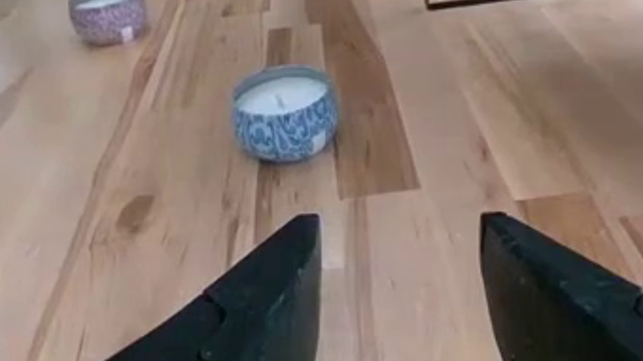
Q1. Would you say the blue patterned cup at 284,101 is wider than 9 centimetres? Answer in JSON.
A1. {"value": false}

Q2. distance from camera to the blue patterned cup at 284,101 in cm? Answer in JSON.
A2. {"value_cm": 36.2}

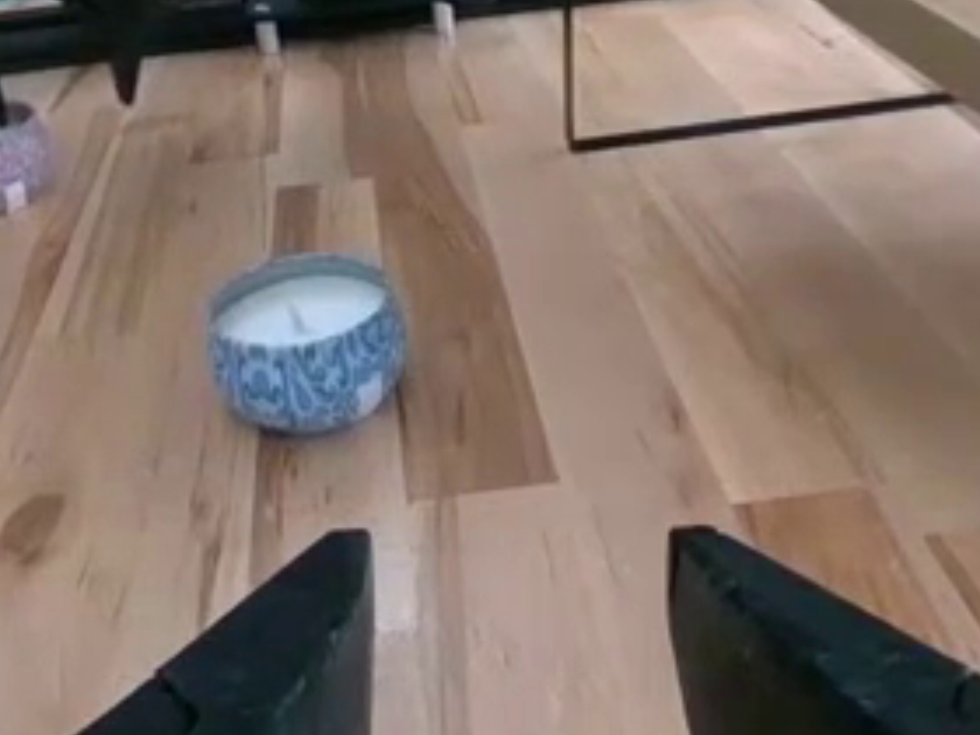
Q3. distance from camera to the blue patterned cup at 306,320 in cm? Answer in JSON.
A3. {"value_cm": 35.6}

